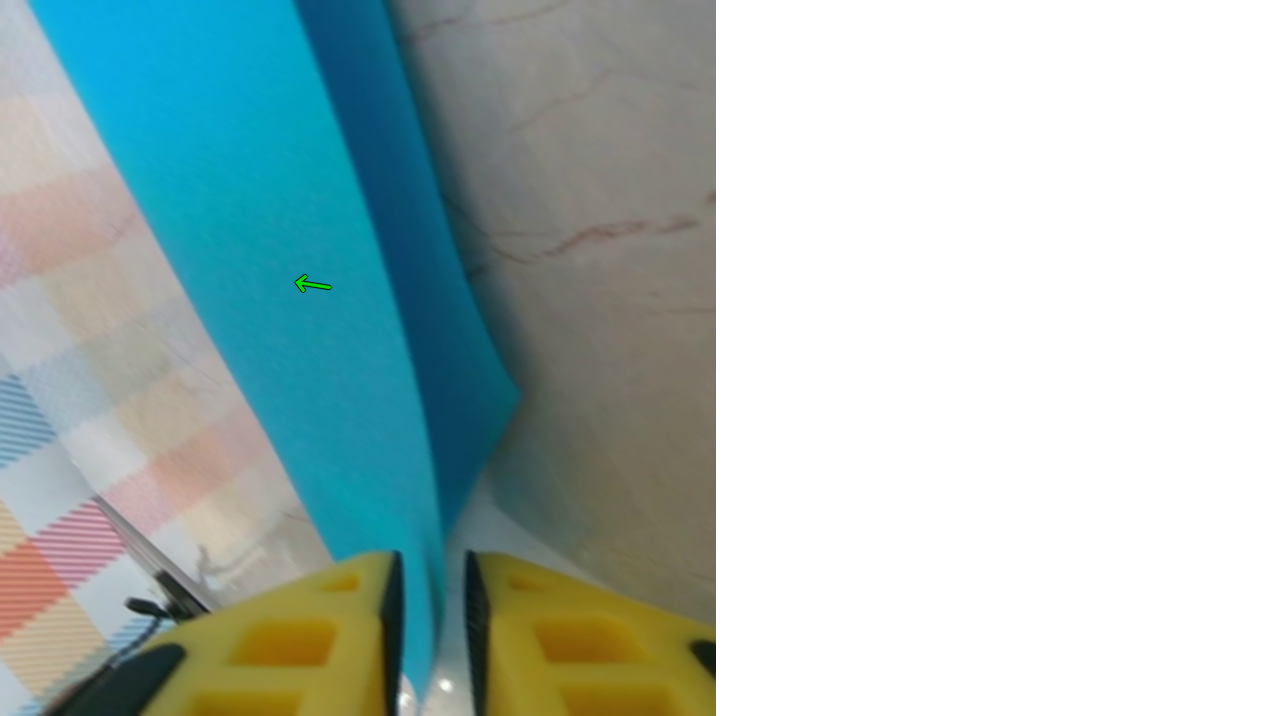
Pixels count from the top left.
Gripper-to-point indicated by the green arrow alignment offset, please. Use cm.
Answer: Left by 2.4 centimeters, then up by 3.9 centimeters
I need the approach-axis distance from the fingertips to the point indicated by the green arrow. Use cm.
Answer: 3.0 centimeters
